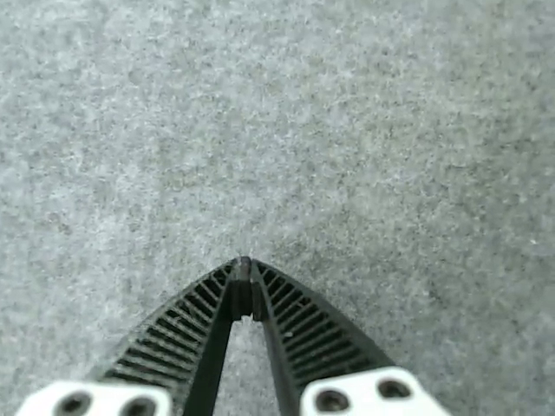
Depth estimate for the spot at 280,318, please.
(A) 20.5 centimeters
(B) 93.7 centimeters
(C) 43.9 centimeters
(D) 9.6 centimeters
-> (D) 9.6 centimeters
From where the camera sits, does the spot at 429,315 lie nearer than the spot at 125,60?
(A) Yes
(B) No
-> (A) Yes
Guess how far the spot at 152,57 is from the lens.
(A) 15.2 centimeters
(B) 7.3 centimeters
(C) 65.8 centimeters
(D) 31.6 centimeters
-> (A) 15.2 centimeters
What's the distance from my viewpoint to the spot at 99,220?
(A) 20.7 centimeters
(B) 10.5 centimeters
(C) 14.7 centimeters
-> (C) 14.7 centimeters
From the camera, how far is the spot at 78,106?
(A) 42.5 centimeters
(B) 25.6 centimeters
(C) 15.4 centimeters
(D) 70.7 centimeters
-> (C) 15.4 centimeters
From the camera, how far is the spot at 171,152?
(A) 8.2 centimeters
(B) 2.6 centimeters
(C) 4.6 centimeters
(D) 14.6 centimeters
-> (D) 14.6 centimeters
